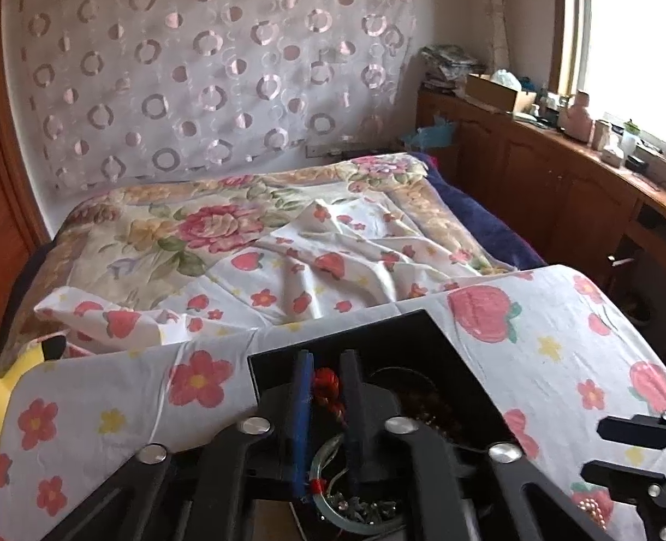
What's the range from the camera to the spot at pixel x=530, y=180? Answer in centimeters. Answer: 131.7 cm
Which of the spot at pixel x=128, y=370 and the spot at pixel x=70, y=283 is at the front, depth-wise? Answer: the spot at pixel x=128, y=370
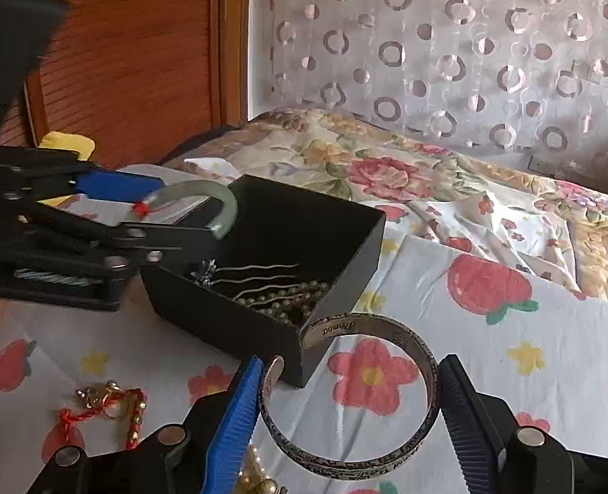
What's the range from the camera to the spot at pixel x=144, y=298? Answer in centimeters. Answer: 27.8 cm
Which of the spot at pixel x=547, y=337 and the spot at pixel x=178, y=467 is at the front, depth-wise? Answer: the spot at pixel x=178, y=467
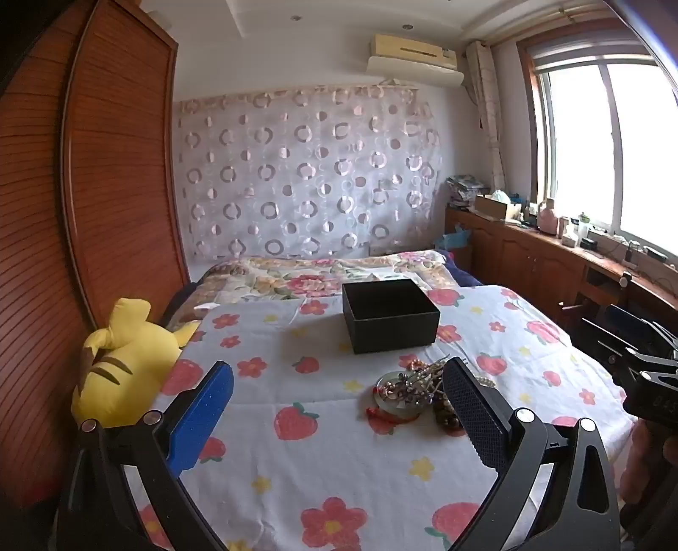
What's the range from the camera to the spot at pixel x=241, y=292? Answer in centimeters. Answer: 114.1 cm
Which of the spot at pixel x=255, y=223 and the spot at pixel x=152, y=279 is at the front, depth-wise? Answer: the spot at pixel x=152, y=279
